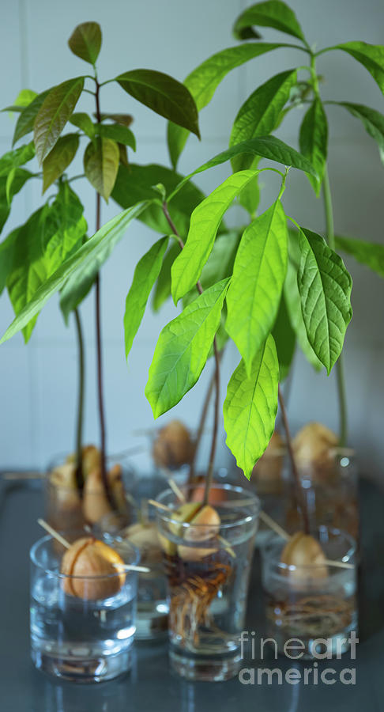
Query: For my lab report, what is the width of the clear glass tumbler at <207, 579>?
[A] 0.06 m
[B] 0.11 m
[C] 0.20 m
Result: A
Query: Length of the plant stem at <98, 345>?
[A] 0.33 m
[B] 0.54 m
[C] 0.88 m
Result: A
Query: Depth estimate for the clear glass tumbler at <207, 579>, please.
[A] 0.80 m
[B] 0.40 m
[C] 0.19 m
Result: A
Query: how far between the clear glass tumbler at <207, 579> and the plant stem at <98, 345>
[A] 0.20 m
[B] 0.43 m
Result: A
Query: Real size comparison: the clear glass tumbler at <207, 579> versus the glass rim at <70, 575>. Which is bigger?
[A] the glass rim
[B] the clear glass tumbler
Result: B
